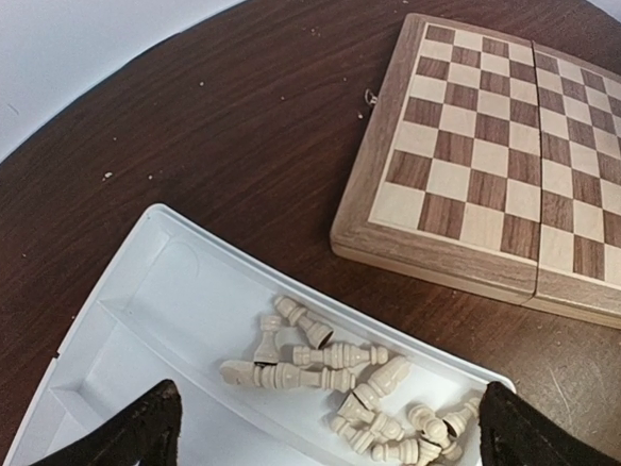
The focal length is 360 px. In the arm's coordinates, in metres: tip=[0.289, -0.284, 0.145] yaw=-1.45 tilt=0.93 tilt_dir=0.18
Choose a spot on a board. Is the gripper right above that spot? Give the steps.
Board: at (491, 188)
Where the gripper would land: (345, 404)
Offset right in the picture ≈ 0.110 m
Offset up in the picture ≈ 0.140 m
Picture right, in the arm's axes = (cos(yaw), sin(yaw)) = (cos(-1.45), sin(-1.45)) = (0.121, -0.993)
Picture up, in the arm's axes = (-sin(yaw), cos(yaw)) = (0.993, 0.121)
Move = offset right × picture right + offset up × picture up = 0.110 × (0.121, -0.993) + 0.140 × (0.993, 0.121) = (0.152, -0.092) m
Goal = tip + move = (0.289, -0.284) + (0.152, -0.092) = (0.441, -0.376) m
Distance to move = √(0.152² + (-0.092)²) = 0.178 m
Lined up (within 0.02 m)? 0.178 ≥ 0.02, so no
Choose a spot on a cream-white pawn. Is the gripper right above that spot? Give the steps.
Cream-white pawn: at (319, 333)
Where the gripper would land: (345, 404)
Offset right in the picture ≈ -0.016 m
Offset up in the picture ≈ 0.044 m
Picture right, in the arm's axes = (cos(yaw), sin(yaw)) = (cos(-1.45), sin(-1.45)) = (0.121, -0.993)
Picture up, in the arm's axes = (-sin(yaw), cos(yaw)) = (0.993, 0.121)
Move = offset right × picture right + offset up × picture up = -0.016 × (0.121, -0.993) + 0.044 × (0.993, 0.121) = (0.042, 0.021) m
Goal = tip + move = (0.289, -0.284) + (0.042, 0.021) = (0.331, -0.263) m
Distance to move = √(0.042² + 0.021²) = 0.047 m
Lined up (within 0.02 m)? 0.047 ≥ 0.02, so no
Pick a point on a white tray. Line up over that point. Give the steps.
White tray: at (174, 306)
Where the gripper would land: (345, 404)
Offset right in the picture ≈ -0.124 m
Offset up in the picture ≈ 0.062 m
Picture right, in the arm's axes = (cos(yaw), sin(yaw)) = (cos(-1.45), sin(-1.45)) = (0.121, -0.993)
Picture up, in the arm's axes = (-sin(yaw), cos(yaw)) = (0.993, 0.121)
Move = offset right × picture right + offset up × picture up = -0.124 × (0.121, -0.993) + 0.062 × (0.993, 0.121) = (0.047, 0.131) m
Goal = tip + move = (0.289, -0.284) + (0.047, 0.131) = (0.336, -0.153) m
Distance to move = √(0.047² + 0.131²) = 0.139 m
Lined up before the move (within 0.02 m)? 0.139 ≥ 0.02, so no
